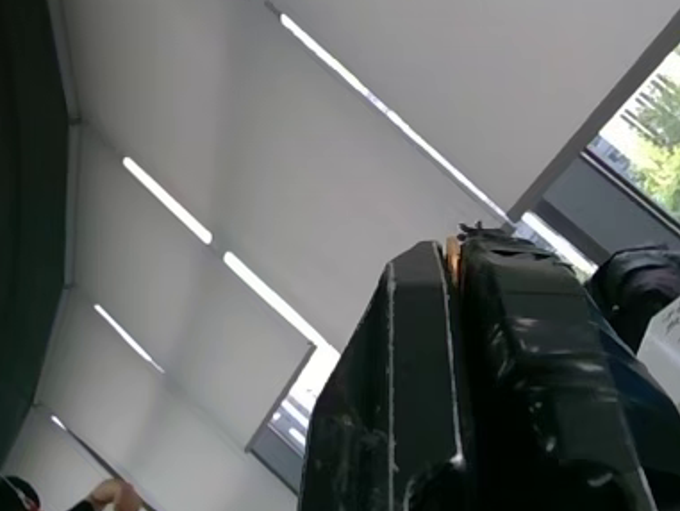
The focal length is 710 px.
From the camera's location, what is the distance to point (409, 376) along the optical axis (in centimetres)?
6.6

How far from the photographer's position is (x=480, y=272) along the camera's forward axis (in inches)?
3.13

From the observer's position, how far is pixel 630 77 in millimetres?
1267

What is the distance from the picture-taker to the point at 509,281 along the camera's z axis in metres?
0.075

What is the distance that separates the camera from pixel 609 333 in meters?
0.070

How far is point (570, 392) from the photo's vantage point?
0.202 feet

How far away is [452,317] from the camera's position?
0.076m
